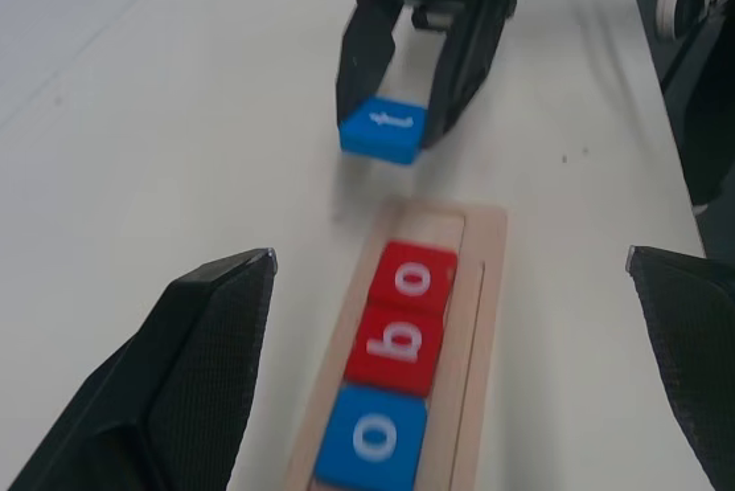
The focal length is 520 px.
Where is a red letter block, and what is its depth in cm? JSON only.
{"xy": [394, 354], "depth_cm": 18.6}
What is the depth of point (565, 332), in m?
0.20
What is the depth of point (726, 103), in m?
0.99
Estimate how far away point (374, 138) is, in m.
0.19
